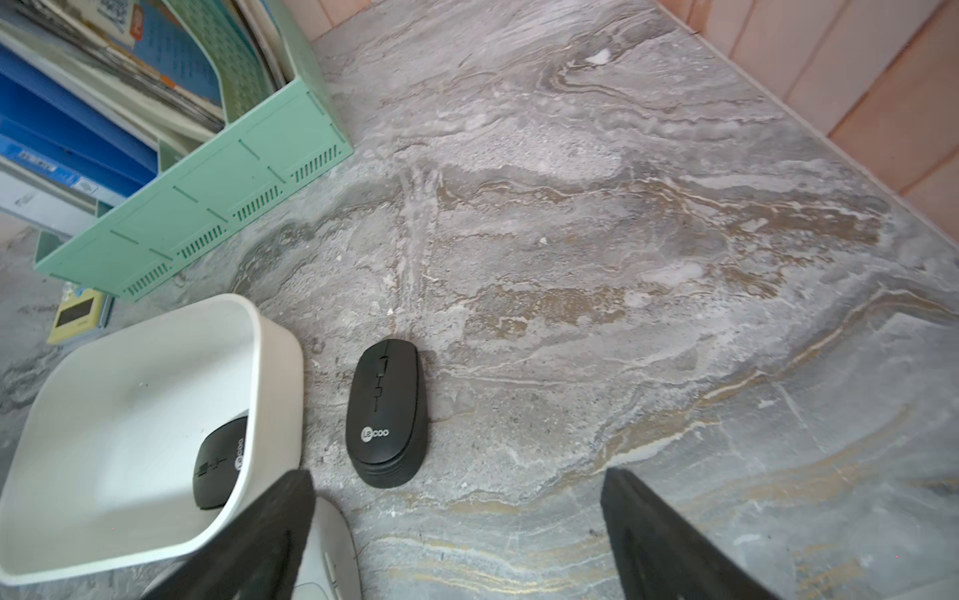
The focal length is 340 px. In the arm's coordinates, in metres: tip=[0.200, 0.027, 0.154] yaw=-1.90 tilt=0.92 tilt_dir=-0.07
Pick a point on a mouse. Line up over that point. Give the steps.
Mouse: at (387, 390)
Going straight down, the gripper lands at: (532, 468)
Gap right in the image ≈ -0.097 m
Gap up in the image ≈ 0.047 m
Image right, in the arm's axes = (cos(yaw), sin(yaw)) = (cos(-1.90), sin(-1.90)) = (-0.323, -0.946)
Image up, in the arm's axes = (-sin(yaw), cos(yaw)) = (0.946, -0.323)
Move = gap right * image right + gap up * image up = -0.097 * (-0.323, -0.946) + 0.047 * (0.946, -0.323) = (0.076, 0.077) m
Goal = tip + move = (0.200, 0.027) + (0.076, 0.077) = (0.276, 0.104) m
Length of the move = sqrt(0.076^2 + 0.077^2) = 0.108 m
Lined up already (within 0.02 m)? 0.108 >= 0.02, so no
